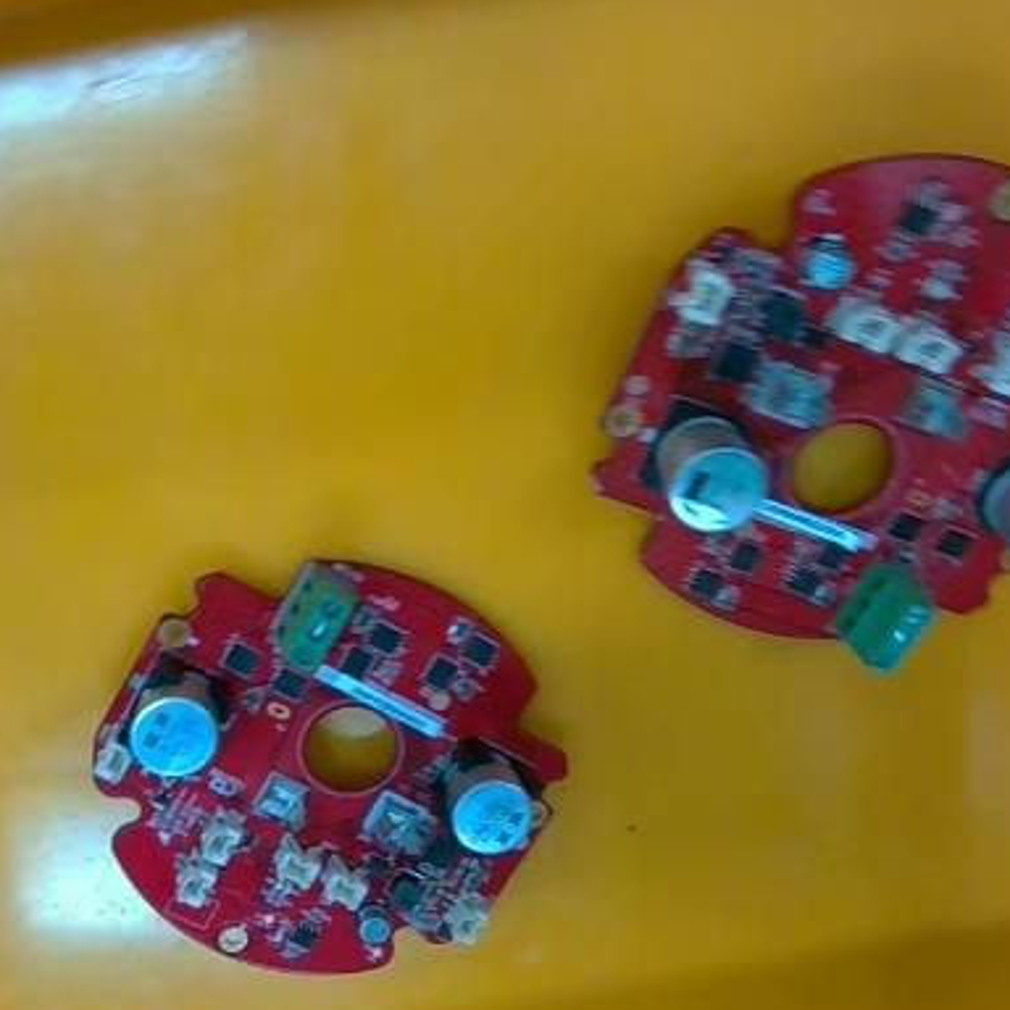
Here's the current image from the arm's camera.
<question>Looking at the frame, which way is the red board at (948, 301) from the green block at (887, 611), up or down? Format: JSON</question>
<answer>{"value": "up"}</answer>
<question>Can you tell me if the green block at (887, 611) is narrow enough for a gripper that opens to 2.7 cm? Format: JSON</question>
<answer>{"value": true}</answer>
